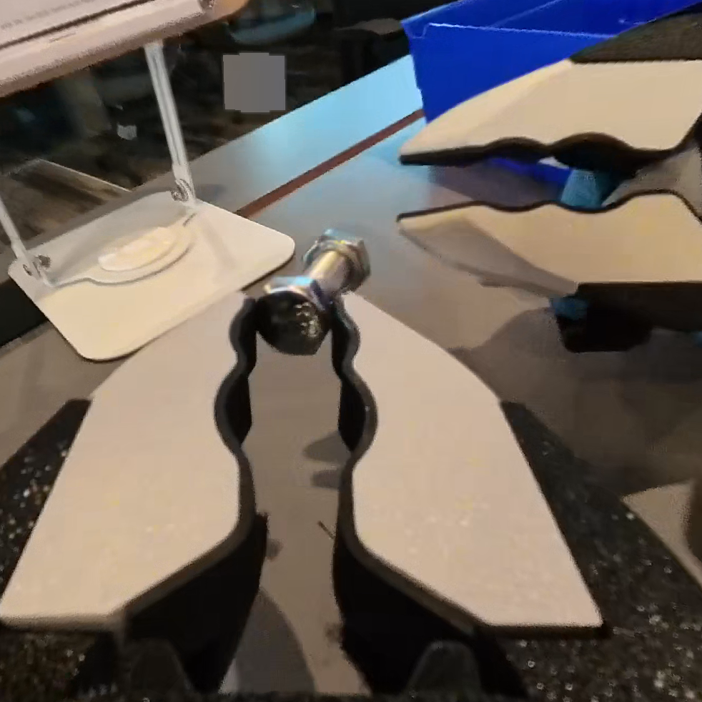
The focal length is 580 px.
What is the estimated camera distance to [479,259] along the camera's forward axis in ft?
0.590

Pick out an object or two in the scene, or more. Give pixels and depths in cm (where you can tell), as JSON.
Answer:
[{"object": "blue bin", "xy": [535, 28]}, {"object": "white stand", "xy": [156, 289], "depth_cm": 39.3}, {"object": "steel bolt", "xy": [329, 279]}]

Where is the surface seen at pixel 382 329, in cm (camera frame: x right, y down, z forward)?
(0.5, -0.5, 11.5)

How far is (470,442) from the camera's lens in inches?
3.52

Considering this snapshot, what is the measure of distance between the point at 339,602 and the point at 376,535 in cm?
1.5

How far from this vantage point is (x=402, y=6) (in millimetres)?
1535

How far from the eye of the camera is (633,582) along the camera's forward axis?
71 mm

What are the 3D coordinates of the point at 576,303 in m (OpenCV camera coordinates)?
(0.075, -0.017, 0.205)

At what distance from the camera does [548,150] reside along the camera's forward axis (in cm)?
18.2

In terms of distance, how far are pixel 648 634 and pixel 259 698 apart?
0.042m

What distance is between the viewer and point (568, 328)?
0.695 ft

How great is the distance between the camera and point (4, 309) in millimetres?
413

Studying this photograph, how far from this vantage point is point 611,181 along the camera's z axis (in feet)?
0.729
